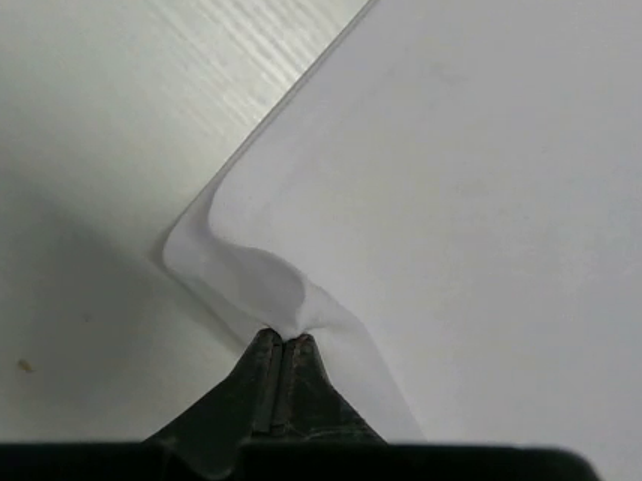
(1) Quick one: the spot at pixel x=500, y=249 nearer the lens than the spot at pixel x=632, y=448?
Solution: Yes
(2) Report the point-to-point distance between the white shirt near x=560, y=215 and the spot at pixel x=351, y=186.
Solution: About 3.7 inches
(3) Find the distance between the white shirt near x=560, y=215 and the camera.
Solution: About 10.0 inches
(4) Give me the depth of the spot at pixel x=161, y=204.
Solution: About 8.4 inches
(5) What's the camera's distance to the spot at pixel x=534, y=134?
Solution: About 9.6 inches
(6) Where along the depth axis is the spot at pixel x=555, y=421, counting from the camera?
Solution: About 10.8 inches
